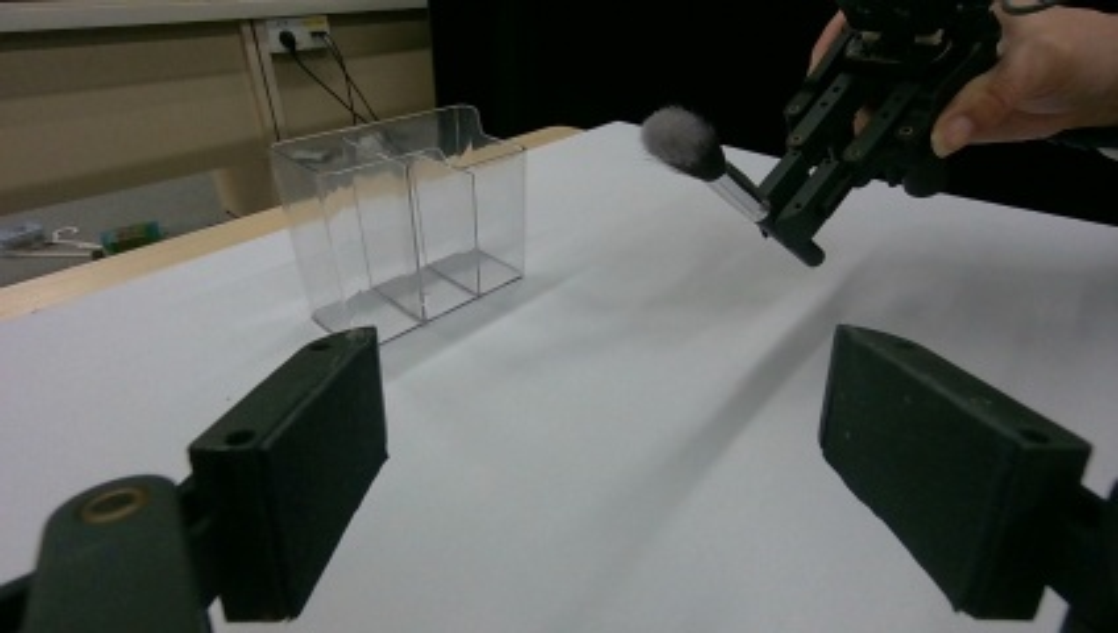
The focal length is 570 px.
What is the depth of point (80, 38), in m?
1.287
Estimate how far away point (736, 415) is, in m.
0.280
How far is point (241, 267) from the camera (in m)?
0.390
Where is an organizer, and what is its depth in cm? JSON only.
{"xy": [402, 188], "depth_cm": 28.2}
